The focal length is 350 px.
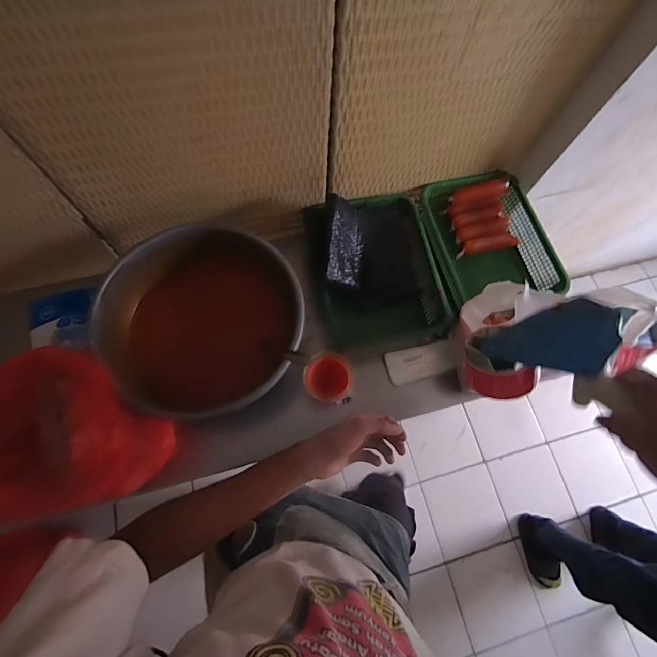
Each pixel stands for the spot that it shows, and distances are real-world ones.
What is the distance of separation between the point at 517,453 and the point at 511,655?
2.406 feet

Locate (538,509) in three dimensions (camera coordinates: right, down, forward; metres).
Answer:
(0.875, 0.755, 1.457)

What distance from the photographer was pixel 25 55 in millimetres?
463

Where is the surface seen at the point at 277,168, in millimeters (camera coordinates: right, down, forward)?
(-102, -318, 695)

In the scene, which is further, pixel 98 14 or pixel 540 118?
pixel 540 118

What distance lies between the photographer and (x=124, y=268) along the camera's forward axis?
25.50 inches

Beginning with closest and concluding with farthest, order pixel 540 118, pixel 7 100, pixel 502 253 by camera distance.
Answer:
pixel 7 100 < pixel 540 118 < pixel 502 253

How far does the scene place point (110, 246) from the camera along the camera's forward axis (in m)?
0.812

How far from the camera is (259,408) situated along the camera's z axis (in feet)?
2.739

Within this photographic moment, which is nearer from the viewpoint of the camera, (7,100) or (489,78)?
(7,100)

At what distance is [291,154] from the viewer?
0.671 metres

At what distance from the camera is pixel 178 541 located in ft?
1.364

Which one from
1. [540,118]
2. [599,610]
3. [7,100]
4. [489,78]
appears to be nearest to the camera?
[7,100]

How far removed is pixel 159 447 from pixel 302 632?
44.7 cm

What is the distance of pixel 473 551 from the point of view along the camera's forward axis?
1.403 metres

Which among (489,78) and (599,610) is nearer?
(489,78)

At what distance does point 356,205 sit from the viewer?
82.2 centimetres

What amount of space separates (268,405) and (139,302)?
1.183ft

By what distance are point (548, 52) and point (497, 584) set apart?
1.697 meters

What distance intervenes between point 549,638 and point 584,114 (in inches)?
68.79

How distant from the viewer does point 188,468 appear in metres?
0.782

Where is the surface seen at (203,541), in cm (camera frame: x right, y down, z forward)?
(-15.2, 25.9, 42.7)

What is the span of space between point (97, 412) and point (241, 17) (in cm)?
57.2
